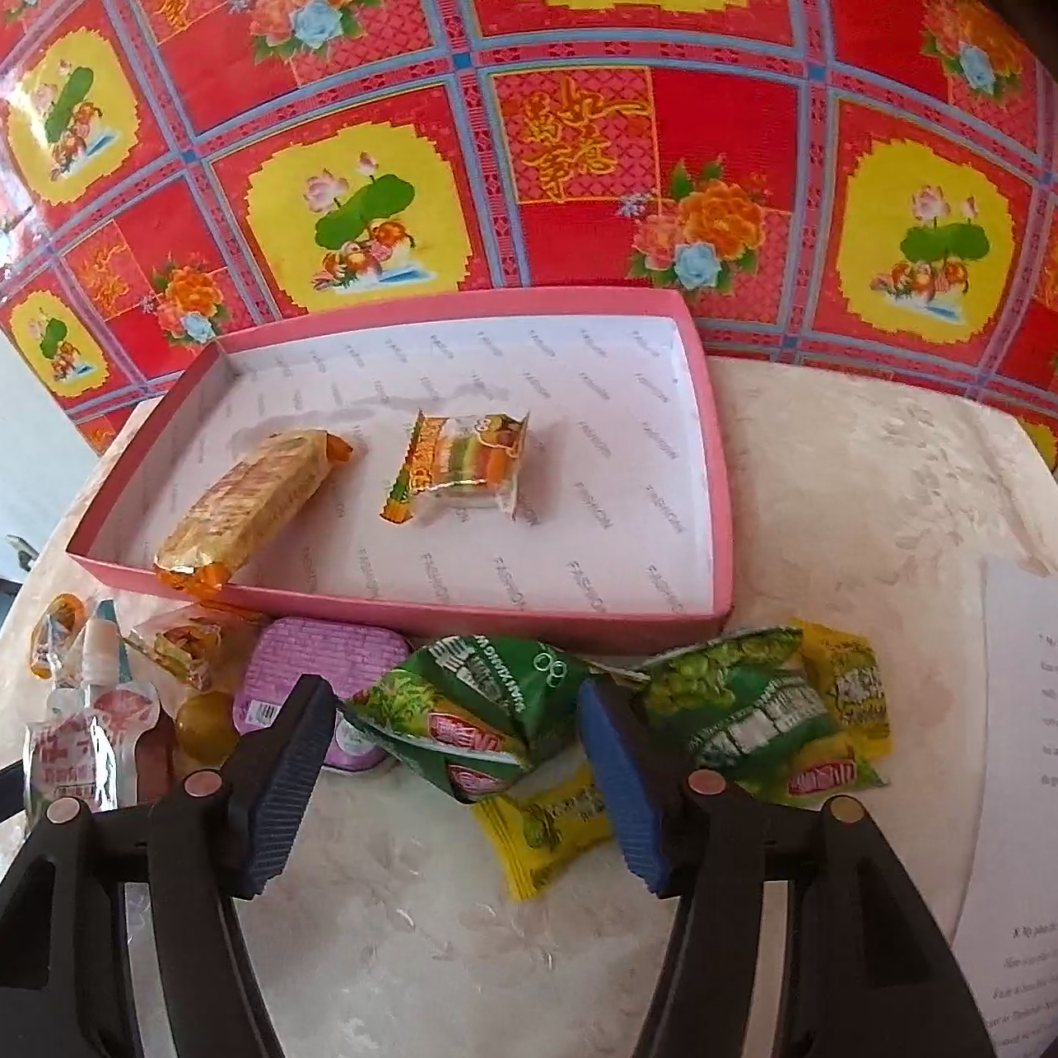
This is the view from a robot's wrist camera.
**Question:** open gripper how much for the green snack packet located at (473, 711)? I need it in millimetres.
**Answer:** 44 mm.

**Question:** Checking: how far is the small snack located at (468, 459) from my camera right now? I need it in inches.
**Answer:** 7.0 in.

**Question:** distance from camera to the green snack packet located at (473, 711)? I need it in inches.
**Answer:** 4.2 in.

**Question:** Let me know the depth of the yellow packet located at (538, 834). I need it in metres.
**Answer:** 0.110 m.

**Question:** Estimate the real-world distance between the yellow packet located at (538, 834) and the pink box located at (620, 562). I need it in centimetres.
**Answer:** 9.4 cm.

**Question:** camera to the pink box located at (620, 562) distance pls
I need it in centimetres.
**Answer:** 16.7 cm.

